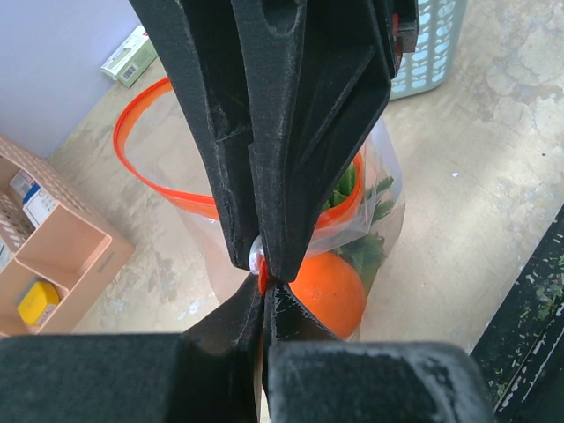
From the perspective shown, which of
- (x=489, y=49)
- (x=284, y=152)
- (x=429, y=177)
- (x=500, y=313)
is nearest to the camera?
(x=284, y=152)

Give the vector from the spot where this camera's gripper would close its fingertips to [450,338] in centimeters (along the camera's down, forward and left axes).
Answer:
(8.8, 16.0, -15.7)

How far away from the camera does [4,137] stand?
1.845 ft

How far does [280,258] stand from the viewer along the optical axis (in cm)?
10.5

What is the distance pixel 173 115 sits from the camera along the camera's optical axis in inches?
21.59

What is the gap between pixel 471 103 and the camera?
388 mm

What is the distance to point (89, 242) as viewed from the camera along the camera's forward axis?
47.3 cm

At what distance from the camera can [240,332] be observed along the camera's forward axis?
77 millimetres

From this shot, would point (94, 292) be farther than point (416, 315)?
Yes

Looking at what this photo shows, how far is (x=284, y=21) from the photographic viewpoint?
7.3 cm

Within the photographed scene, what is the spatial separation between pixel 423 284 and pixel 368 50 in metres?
0.282

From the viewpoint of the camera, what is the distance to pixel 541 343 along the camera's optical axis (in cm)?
28.5

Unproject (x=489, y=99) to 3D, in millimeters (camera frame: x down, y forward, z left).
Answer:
(-131, 383, -230)

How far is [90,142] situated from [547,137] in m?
0.660

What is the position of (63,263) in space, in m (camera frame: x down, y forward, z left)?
(0.065, 0.457, 0.301)

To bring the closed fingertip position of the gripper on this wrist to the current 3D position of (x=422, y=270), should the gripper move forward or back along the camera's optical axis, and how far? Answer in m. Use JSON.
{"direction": "forward", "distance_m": 0.190}

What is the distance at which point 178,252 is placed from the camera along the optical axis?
1.444ft

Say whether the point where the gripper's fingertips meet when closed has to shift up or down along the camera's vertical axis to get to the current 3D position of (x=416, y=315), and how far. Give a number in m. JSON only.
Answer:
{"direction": "down", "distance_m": 0.072}

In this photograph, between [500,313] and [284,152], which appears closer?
[284,152]

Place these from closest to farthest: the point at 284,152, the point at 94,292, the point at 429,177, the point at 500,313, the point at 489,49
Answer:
1. the point at 284,152
2. the point at 500,313
3. the point at 429,177
4. the point at 489,49
5. the point at 94,292

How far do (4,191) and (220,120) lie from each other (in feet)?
2.208

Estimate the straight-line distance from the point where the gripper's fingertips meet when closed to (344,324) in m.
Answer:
0.064

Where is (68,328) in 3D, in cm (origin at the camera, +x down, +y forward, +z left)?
(14.8, 44.1, 28.4)

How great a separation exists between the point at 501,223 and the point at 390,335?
154 mm

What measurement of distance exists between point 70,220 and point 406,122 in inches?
17.26

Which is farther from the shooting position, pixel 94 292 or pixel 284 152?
pixel 94 292

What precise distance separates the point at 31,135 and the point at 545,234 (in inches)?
29.76
